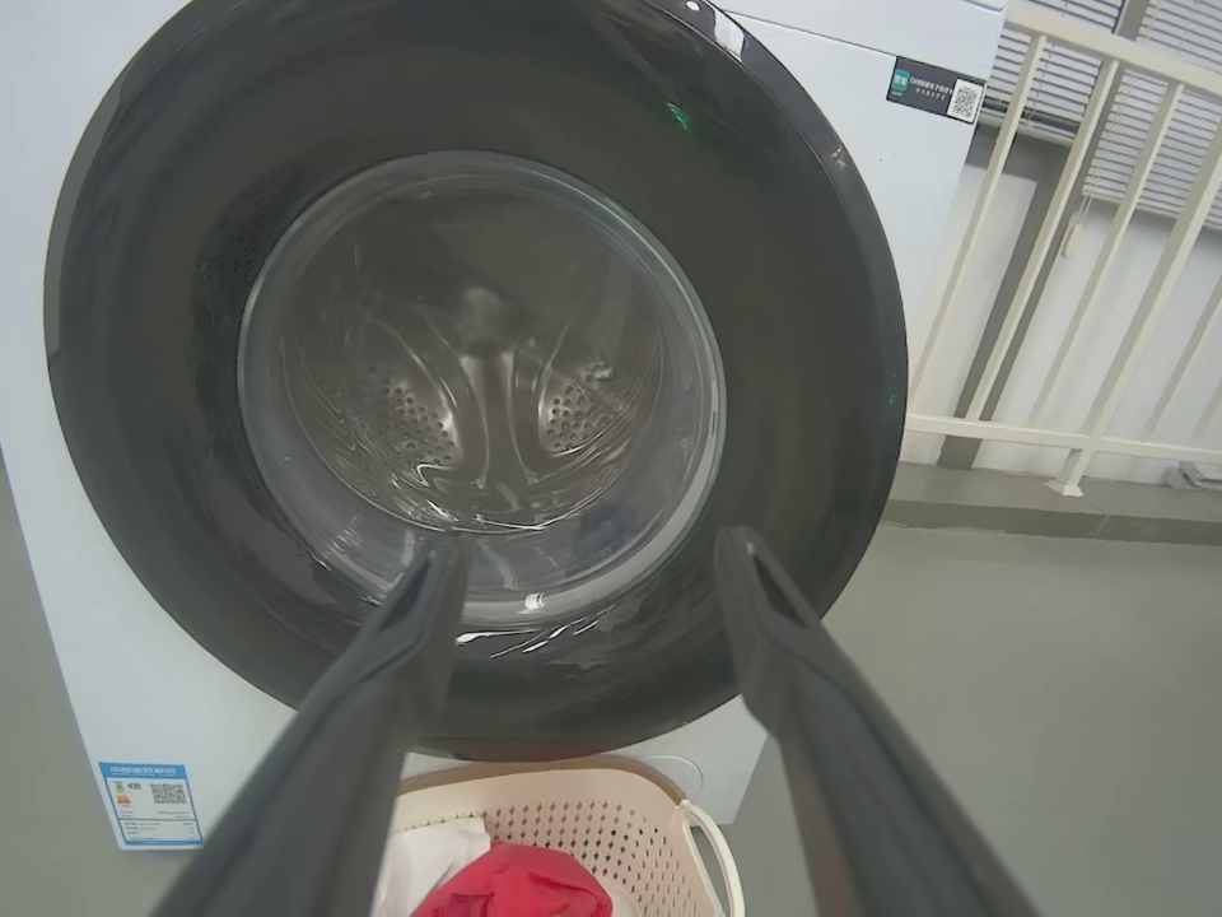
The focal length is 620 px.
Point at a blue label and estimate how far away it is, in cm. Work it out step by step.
Pixel: (153, 804)
Edge pixels: (111, 806), (195, 806)
Size in pixels = 195 − 111 = 84 px
True size ≈ 7.5 cm
Distance = focal length × true size / size in pixels = 620 × 7.5 / 84 = 55.4 cm
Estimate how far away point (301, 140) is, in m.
0.330
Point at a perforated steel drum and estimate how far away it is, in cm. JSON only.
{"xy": [489, 408], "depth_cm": 48.1}
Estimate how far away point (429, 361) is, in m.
0.459
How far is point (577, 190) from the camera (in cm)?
38.3
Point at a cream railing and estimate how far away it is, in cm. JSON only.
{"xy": [1180, 242], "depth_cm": 144.8}
